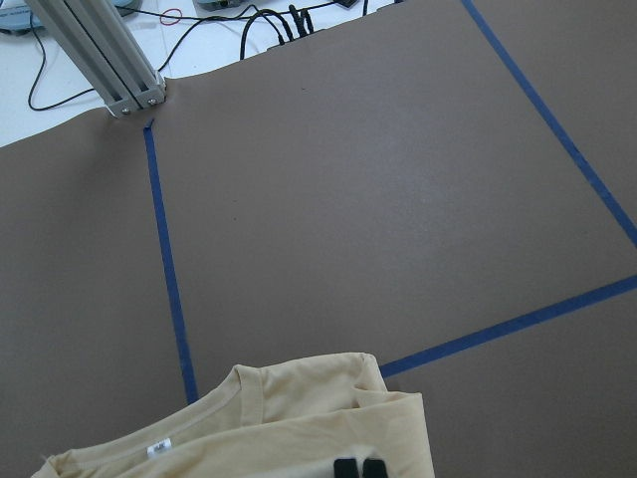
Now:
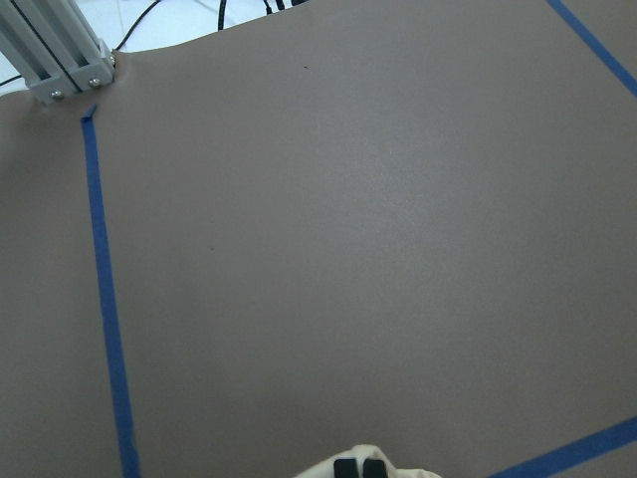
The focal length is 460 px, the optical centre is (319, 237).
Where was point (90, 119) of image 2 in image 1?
[149, 129]
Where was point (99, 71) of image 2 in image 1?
[155, 94]
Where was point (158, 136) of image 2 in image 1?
[198, 141]
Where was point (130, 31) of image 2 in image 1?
[172, 52]
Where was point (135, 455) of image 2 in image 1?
[187, 347]
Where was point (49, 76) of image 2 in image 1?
[121, 98]
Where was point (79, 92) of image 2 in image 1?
[141, 108]
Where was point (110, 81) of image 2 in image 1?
[163, 100]
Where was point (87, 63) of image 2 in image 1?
[147, 88]
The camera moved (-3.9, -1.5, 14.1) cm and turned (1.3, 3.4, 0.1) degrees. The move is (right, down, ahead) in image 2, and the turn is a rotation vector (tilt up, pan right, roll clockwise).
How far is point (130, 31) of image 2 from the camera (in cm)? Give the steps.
In image 1: (172, 52)
Lens distortion: small
Without the rotation = (172, 52) rotated by (-1.3, -3.4, -0.1) degrees = (142, 61)
Shift in y = 61 - 31 = 30 px
Pixels from centre = 61 - 237 = -176 px
Depth = (focal length × move down - pixels from centre × move ahead) / shift = (460 × (-1.5) - (-176) × 14.1) / 30 = (-690 - (-2481.6)) / 30 = 1791.6 / 30 = 59.7 cm
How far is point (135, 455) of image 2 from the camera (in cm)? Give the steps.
In image 1: (187, 347)
Lens distortion: small
Without the rotation = (187, 347) rotated by (-1.3, -3.4, -0.1) degrees = (156, 361)
Shift in y = 361 - 455 = -94 px
Pixels from centre = 361 - 237 = 124 px
Depth = (focal length × move down - pixels from centre × move ahead) / shift = (460 × (-1.5) - 124 × 14.1) / (-94) = (-690 - 1748.4) / (-94) = -2438.4 / (-94) = 25.9 cm
